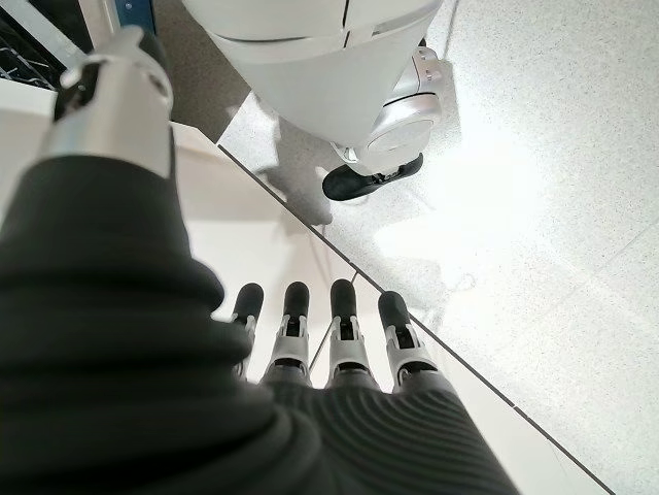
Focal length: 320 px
Question: Which of pixel [464, 250] and pixel [322, 272] is at the greater distance from the camera?
Answer: Pixel [464, 250].

Question: Let me know the depth of pixel [608, 384].
Answer: 583 mm.

Question: From the camera, how far is pixel [335, 244]?
Answer: 625 mm.

